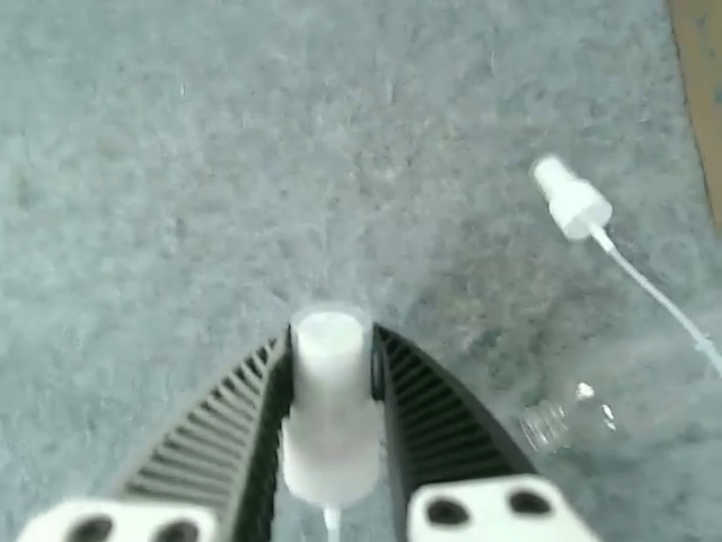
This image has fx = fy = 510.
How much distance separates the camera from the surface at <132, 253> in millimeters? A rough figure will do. 260
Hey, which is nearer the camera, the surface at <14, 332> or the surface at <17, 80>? surface at <14, 332>
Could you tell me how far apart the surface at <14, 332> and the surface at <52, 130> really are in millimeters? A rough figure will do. 115
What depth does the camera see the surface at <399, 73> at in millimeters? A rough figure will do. 267
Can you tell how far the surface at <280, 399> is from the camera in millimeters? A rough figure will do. 115
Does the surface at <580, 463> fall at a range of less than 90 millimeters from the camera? No.
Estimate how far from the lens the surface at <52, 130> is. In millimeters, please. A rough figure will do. 288
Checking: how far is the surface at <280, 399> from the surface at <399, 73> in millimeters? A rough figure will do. 206
